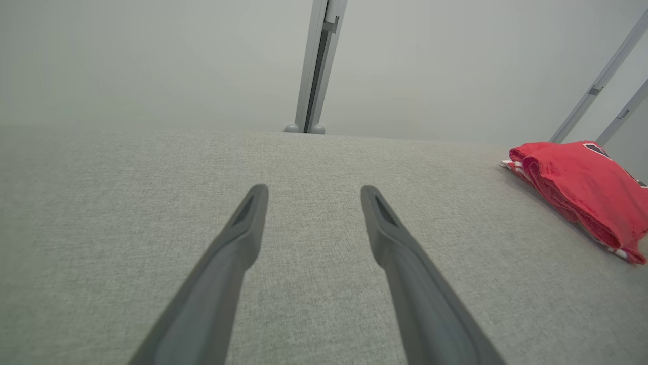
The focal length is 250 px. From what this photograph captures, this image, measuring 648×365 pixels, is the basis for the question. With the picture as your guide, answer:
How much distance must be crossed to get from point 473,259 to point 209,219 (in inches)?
8.78

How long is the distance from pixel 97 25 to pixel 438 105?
2.711 ft

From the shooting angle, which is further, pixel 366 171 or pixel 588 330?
pixel 366 171

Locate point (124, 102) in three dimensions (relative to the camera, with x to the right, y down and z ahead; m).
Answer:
(-0.426, -0.155, 0.517)

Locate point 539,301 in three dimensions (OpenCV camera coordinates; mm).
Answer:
(173, 102, 189)

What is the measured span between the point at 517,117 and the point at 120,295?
1.099 m

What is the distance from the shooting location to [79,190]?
19.6 centimetres

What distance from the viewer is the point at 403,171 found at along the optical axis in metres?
0.312

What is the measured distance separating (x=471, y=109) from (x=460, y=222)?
679 mm

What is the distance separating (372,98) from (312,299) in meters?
0.612

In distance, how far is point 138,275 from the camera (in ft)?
0.490

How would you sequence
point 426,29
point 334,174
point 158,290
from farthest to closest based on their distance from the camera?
point 426,29 → point 334,174 → point 158,290

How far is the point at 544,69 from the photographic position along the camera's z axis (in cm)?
74.7

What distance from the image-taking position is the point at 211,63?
1.699 feet

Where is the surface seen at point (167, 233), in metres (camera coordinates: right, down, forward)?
(-0.113, 0.043, 0.177)

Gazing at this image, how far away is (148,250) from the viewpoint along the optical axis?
16.4 cm

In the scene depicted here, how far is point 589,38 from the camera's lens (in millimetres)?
709

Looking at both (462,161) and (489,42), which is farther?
(489,42)

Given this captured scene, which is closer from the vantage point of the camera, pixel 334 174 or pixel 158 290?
pixel 158 290

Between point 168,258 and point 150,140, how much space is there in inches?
7.36

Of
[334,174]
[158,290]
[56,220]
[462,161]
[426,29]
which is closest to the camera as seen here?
[158,290]

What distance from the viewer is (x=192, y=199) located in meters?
0.208

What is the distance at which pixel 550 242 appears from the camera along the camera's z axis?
0.250 metres
